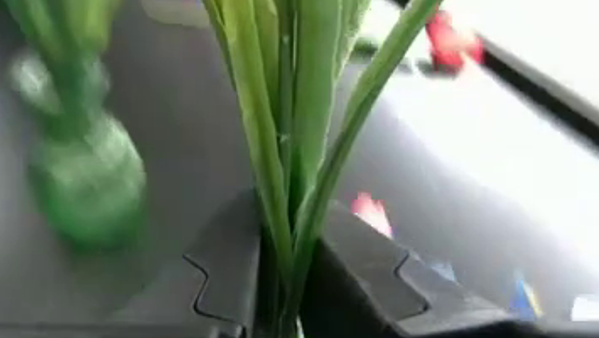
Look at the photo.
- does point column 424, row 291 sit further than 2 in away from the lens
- yes
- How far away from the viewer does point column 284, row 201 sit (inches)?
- 3.6 in
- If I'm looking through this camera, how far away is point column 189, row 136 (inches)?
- 18.0 in
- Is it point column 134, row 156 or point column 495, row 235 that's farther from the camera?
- point column 495, row 235
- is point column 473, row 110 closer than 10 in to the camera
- no
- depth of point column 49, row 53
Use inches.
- 10.5 in
